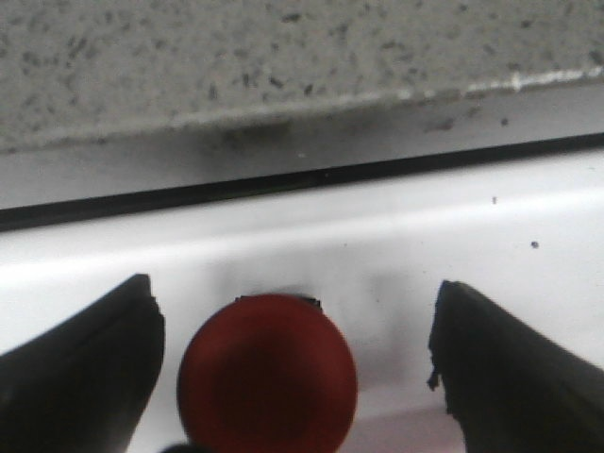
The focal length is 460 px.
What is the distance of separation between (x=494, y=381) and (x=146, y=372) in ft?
0.225

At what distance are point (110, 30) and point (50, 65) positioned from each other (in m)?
0.014

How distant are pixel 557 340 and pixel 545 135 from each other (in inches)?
3.21

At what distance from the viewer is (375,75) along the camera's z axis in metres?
0.099

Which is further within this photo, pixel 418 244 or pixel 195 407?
pixel 418 244

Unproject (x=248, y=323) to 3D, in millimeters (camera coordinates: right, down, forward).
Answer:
(-12, 27, 105)

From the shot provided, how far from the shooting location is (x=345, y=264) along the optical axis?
0.607ft

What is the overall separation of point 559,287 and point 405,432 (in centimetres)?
8.3

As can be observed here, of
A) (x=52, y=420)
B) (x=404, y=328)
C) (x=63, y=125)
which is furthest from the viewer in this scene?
(x=404, y=328)

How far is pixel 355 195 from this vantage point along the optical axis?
19.2cm

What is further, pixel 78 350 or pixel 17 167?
pixel 17 167

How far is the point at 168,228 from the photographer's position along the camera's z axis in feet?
0.614

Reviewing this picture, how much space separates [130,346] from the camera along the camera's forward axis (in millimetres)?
91

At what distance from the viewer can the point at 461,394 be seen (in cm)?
9.5

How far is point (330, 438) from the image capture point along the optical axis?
0.099 metres

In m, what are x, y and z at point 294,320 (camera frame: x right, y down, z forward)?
(-0.002, 0.026, 0.105)

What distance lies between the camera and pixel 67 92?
9.6 centimetres

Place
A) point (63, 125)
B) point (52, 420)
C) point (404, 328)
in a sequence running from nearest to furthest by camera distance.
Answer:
point (52, 420), point (63, 125), point (404, 328)

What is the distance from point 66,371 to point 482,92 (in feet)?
0.311

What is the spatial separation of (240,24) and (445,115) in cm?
5.3

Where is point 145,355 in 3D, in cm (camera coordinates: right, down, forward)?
(-3.3, 3.1, 9.7)

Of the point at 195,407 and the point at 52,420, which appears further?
the point at 195,407

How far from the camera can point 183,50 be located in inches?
3.88
